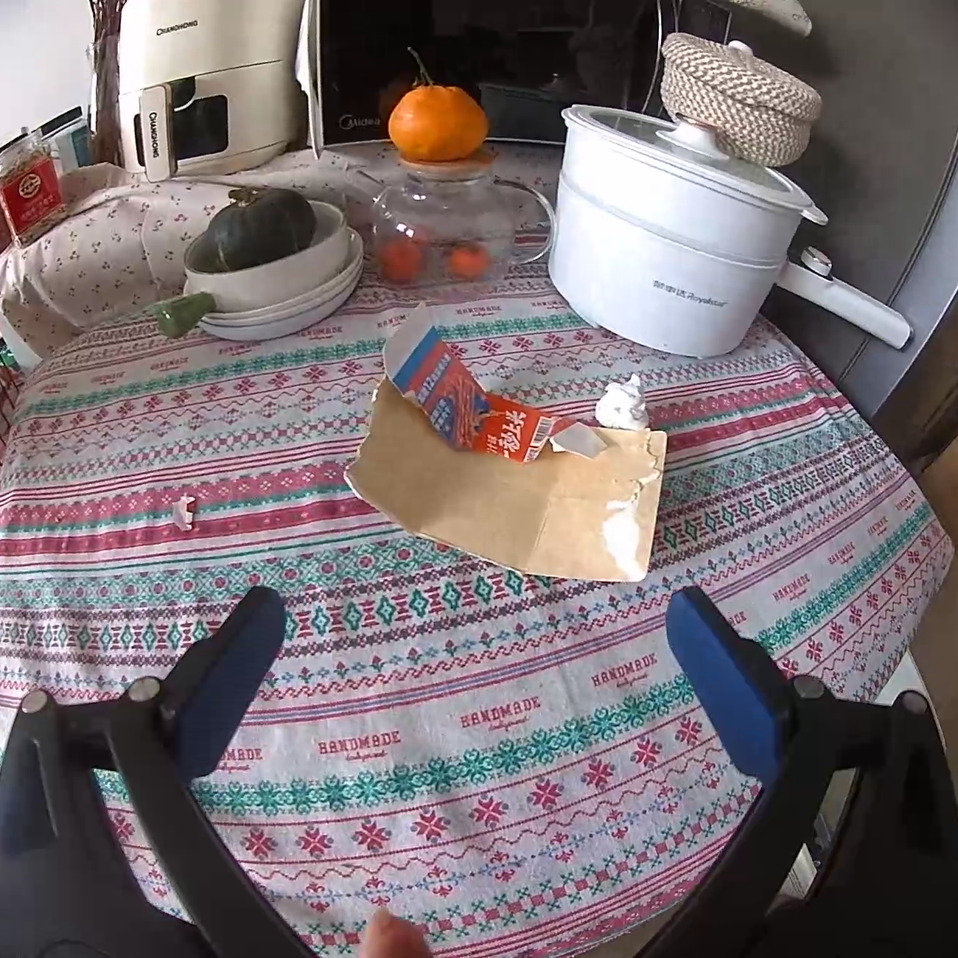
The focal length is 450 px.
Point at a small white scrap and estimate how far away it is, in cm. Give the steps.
Pixel: (623, 404)
Edge pixels: (614, 382), (624, 429)
Apparent span = √((624 - 614)² + (429 - 382)²) = 48 px
Real span ≈ 3.2 cm
Distance from the camera = focal length · real span / apparent span = 450 · 3.2 / 48 = 30.0 cm
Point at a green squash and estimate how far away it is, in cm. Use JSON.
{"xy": [266, 224], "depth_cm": 30.3}
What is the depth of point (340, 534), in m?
0.251
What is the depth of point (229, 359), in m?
0.333
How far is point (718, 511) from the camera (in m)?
0.282
